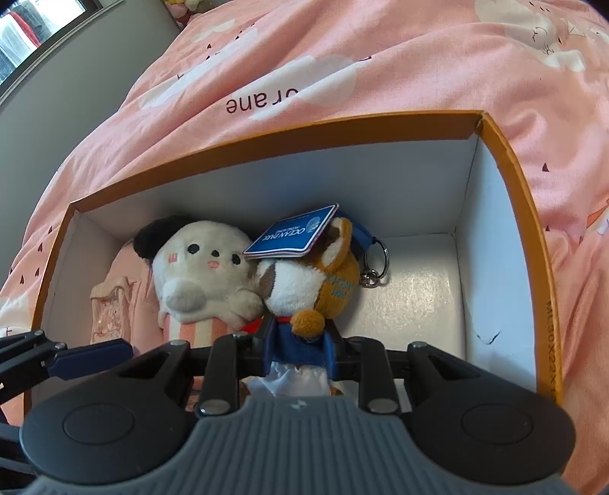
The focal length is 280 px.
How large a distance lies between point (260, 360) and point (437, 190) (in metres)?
0.122

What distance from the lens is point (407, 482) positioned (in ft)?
0.113

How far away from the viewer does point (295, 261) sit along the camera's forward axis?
14.4 centimetres

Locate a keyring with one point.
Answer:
(375,267)

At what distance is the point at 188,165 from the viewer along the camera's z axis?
13.5 centimetres

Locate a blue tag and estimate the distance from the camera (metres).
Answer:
[293,234], 0.147 metres

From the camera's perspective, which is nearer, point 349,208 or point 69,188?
point 349,208

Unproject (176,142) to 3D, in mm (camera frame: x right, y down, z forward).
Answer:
(-123, -119, 248)

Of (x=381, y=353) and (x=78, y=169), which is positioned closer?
(x=381, y=353)

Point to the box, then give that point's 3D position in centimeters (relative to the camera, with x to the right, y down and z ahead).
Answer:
(506, 152), at (7.7, -4.0, 7.8)

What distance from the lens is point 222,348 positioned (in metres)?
0.087

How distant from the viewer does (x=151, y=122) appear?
0.270 metres

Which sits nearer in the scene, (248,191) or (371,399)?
(371,399)

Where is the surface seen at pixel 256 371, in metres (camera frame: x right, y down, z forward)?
(-0.014, 0.038, 0.091)

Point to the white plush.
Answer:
(202, 274)

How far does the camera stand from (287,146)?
0.122 meters

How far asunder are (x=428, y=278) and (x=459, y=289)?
0.022 metres

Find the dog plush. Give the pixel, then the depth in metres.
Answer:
(305,289), 0.139 metres

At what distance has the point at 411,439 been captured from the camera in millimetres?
44

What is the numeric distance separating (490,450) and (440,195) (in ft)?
0.437

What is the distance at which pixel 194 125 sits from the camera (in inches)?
9.83

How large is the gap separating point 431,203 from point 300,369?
114 millimetres
